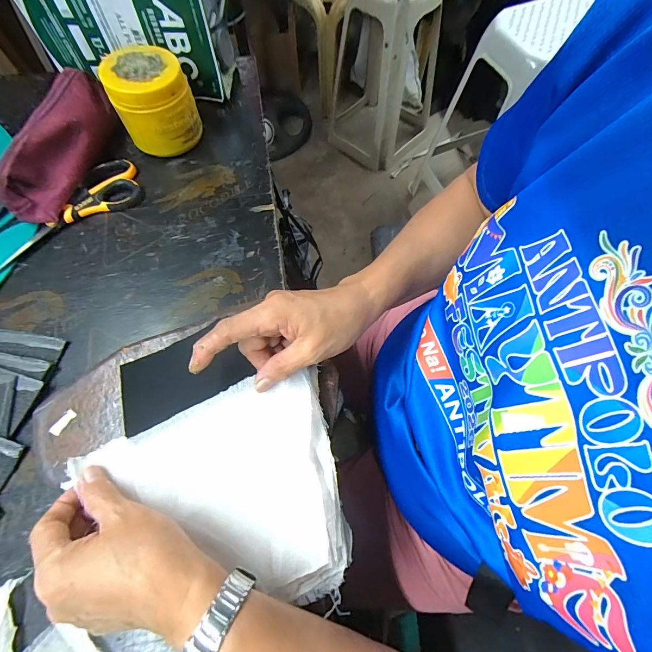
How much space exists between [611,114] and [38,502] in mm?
488

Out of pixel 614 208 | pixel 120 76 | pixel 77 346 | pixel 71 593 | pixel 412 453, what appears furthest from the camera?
pixel 120 76

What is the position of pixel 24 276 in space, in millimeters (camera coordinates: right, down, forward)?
(-349, -57, 396)

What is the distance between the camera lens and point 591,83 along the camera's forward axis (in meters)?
0.17

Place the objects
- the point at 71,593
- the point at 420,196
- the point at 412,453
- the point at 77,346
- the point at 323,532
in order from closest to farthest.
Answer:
the point at 71,593 < the point at 323,532 < the point at 412,453 < the point at 77,346 < the point at 420,196

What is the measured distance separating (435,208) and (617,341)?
230mm

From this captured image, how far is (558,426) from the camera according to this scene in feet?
0.59

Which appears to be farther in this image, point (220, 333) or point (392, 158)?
point (392, 158)

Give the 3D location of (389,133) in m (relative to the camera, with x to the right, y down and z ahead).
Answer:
(0.248, -0.745, 1.327)

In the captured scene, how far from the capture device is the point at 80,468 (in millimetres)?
272

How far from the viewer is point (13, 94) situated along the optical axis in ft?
1.72

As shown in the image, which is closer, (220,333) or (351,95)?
(220,333)

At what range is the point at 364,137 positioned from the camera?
4.698 feet

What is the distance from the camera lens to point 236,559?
262mm

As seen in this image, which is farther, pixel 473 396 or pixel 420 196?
pixel 420 196

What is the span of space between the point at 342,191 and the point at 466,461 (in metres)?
1.33

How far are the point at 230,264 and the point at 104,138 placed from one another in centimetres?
25.7

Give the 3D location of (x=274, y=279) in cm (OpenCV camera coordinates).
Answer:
(-5.9, -5.3, 39.1)

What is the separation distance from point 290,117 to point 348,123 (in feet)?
0.90

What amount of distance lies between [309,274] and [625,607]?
75.5cm

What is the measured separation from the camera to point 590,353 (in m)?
0.17

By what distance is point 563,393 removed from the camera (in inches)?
7.04

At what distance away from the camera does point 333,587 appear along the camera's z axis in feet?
0.89
